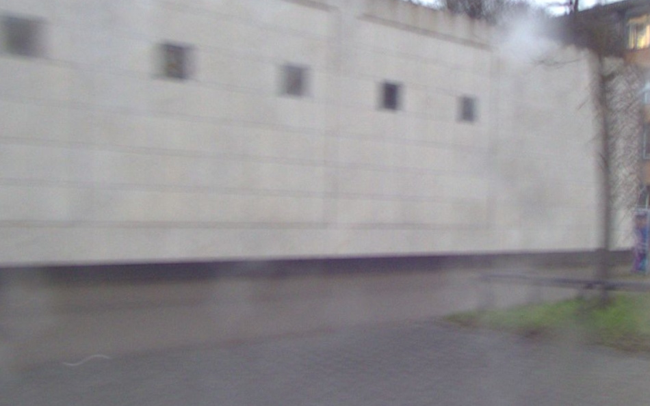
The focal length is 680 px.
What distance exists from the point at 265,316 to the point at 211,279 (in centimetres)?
378

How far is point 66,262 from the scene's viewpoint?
10.9 m

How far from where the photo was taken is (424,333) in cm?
735

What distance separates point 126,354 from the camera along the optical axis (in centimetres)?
1138

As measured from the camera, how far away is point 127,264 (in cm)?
1145

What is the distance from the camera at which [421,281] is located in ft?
40.0

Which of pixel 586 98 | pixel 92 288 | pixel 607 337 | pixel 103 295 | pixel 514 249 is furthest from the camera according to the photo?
pixel 586 98

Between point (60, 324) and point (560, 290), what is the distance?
7.93m

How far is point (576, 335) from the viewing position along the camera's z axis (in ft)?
23.6

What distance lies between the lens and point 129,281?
1101 centimetres

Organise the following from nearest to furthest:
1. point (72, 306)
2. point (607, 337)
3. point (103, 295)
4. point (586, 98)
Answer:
point (607, 337) < point (72, 306) < point (103, 295) < point (586, 98)

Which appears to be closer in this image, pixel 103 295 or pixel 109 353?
pixel 103 295

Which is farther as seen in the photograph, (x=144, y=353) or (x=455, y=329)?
(x=144, y=353)

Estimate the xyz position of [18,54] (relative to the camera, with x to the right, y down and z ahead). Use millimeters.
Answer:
(-4542, -2123, 10592)

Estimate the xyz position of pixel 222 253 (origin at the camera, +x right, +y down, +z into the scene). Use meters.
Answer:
(-1.84, 0.89, 12.39)

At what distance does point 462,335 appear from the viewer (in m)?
7.38

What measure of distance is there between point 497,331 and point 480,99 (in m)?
9.52

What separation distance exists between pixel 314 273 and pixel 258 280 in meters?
1.54

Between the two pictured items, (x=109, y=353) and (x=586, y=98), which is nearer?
(x=109, y=353)

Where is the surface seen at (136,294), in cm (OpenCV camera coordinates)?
(-256, 121, 946)

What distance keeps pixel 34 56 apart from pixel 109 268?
10.9 feet

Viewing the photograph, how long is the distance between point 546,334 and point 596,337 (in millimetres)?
554

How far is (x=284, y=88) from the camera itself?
43.0ft
